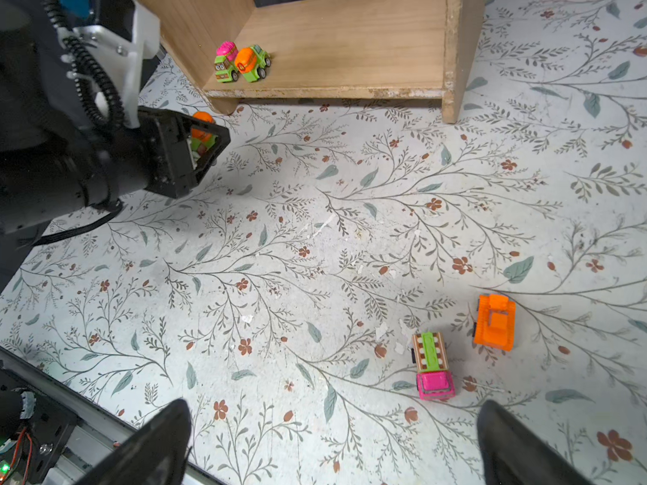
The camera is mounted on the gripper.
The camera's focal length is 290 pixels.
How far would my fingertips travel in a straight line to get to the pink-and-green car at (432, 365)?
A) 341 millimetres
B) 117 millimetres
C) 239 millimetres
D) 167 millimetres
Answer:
D)
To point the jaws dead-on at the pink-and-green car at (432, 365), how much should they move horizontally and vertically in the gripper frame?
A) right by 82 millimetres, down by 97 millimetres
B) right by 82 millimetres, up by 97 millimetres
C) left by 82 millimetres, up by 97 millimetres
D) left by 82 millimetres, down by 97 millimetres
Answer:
A)
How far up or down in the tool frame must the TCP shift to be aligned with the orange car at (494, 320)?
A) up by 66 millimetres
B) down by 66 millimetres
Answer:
B)
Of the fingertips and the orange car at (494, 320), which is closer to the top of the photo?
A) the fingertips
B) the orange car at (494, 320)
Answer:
B)
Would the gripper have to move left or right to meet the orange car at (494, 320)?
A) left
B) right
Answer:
B)
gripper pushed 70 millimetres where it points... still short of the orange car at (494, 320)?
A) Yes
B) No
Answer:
A)
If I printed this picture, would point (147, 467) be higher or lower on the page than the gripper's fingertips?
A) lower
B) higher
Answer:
A)
